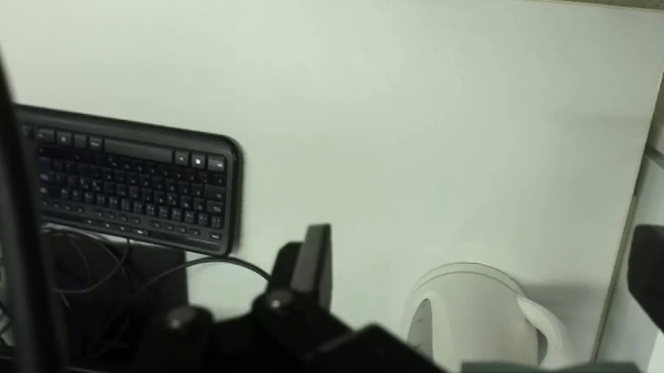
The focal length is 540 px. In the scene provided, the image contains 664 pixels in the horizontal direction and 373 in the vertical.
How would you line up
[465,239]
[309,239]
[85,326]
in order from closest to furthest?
[309,239] → [465,239] → [85,326]

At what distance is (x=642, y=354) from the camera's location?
520mm

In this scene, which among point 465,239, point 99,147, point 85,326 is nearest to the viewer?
point 465,239

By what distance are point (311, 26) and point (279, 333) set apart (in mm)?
582

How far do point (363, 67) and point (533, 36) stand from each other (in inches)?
7.68

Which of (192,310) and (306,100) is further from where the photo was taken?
(306,100)

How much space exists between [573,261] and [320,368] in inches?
23.80

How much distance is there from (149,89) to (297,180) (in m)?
0.228

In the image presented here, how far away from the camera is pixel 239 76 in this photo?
69.1 cm

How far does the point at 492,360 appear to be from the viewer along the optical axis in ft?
1.673

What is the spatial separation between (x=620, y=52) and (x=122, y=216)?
0.644m

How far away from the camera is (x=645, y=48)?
0.543 meters

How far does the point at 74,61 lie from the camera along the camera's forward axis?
756mm

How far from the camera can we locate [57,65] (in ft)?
2.514

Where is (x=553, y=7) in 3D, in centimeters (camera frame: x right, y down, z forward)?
(23.6, -19.1, 56.2)

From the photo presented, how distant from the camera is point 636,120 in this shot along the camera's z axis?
0.563 meters

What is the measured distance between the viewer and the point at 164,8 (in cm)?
69.5

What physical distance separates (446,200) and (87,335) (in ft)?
1.930

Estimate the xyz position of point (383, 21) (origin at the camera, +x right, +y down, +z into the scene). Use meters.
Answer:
(0.060, -0.190, 0.620)

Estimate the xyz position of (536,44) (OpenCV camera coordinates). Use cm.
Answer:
(22.4, -15.6, 57.7)

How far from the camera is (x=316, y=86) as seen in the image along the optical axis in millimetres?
665

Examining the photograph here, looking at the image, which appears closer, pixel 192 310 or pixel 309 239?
pixel 192 310

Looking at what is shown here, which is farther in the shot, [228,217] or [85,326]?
[85,326]
